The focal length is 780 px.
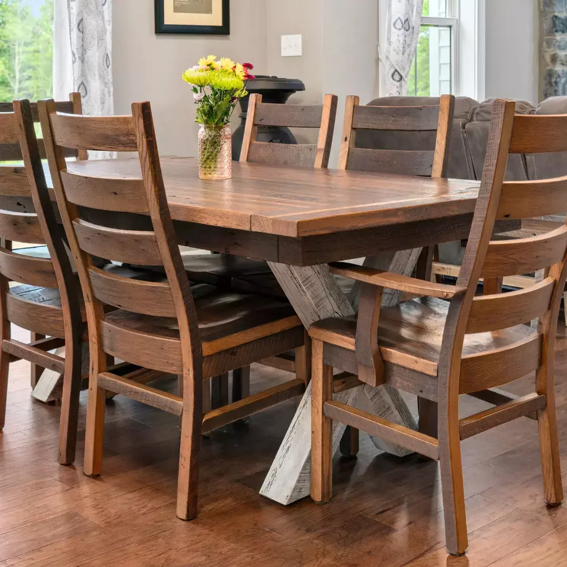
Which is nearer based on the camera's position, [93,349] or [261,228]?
[261,228]

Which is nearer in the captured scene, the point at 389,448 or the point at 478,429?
the point at 478,429

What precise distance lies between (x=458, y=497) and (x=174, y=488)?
0.76m

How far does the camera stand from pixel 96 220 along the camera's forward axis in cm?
215

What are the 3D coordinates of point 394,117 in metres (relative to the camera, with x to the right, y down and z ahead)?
(0.37, -0.56, 2.64)

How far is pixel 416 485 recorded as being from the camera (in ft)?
6.69

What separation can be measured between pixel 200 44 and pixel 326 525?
4095 millimetres

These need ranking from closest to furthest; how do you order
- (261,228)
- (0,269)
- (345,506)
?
(261,228) < (345,506) < (0,269)

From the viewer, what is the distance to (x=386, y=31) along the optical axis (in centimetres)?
529

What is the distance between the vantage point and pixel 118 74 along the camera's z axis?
491 centimetres

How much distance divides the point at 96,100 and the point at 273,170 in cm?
231

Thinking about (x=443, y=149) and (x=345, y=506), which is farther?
(x=443, y=149)

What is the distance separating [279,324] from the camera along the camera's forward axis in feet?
6.66

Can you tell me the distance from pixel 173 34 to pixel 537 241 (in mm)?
3970

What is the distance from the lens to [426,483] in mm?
2049

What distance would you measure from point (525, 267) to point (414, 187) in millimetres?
514

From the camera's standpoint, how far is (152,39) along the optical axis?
5.04 meters

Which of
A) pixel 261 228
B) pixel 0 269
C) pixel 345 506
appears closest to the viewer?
pixel 261 228

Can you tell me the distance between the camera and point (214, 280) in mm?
2441

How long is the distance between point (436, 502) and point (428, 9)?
4880mm

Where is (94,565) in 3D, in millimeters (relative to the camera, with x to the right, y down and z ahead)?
(-401, 597, 1657)

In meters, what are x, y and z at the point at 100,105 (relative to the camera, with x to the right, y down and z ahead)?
(-1.09, -1.05, 4.62)

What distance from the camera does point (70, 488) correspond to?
6.66 feet
